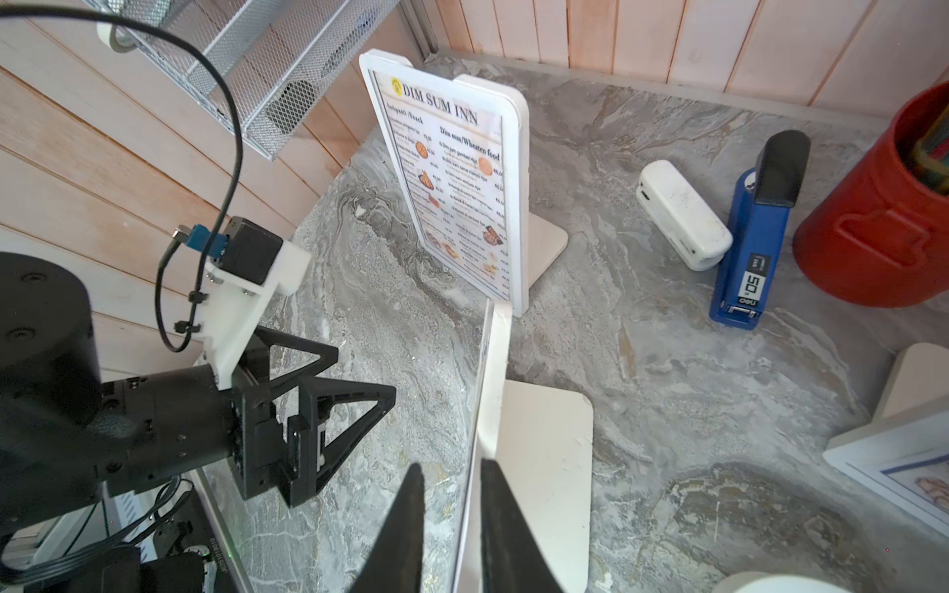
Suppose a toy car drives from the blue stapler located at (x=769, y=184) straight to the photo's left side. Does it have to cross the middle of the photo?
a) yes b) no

a) yes

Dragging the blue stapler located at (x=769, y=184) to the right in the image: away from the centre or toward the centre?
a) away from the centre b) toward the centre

a) away from the centre

